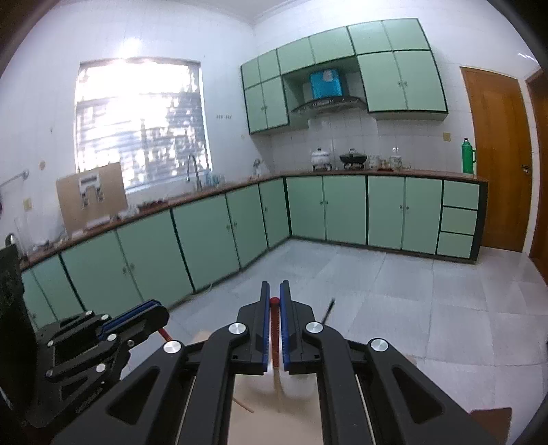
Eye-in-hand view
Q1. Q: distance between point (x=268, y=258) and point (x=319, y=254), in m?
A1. The distance is about 0.528 metres.

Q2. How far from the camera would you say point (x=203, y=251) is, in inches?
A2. Close to 63.4 inches.

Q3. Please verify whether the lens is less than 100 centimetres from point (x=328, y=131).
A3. no

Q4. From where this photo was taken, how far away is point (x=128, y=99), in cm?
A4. It's 130.0 centimetres away.

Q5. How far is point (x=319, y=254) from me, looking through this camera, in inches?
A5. It's about 82.3 inches away.

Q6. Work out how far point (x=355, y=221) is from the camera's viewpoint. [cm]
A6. Approximately 200.5 centimetres.

